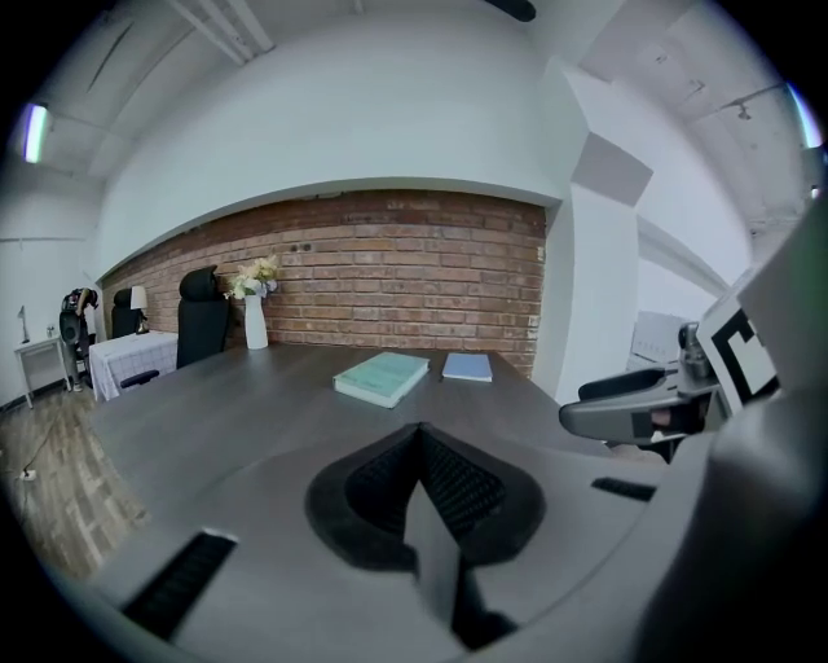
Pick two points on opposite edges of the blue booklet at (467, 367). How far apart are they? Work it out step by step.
Real size ≈ 14.5 cm
Opposite edges: (445, 366), (489, 368)
Size in the image = √((489 - 445)² + (368 - 366)²) = 44 px
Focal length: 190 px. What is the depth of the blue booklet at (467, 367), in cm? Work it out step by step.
Depth = focal length · real size / size in the image = 190 · 14.5 / 44 = 62.6 cm
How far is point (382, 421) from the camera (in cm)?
35.5
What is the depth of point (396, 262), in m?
0.771
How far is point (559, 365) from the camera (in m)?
0.661
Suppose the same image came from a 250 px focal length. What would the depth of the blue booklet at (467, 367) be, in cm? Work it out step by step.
Depth = focal length · real size / size in the image = 250 · 14.5 / 44 = 82.4 cm
